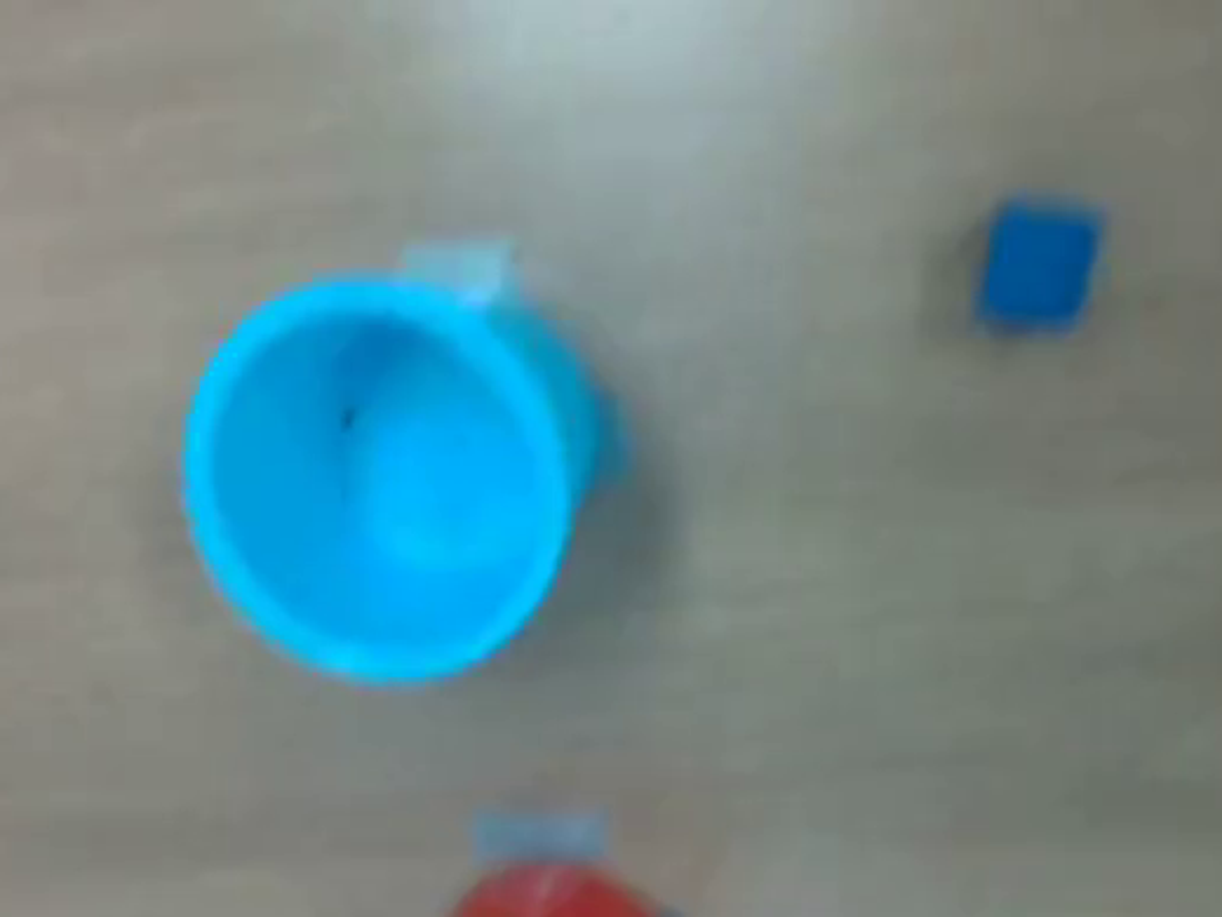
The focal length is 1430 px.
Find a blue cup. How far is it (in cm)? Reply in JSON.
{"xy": [384, 483], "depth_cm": 42.9}
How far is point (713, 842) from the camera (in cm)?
45.7
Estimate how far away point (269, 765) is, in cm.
47.3
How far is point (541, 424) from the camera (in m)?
0.34
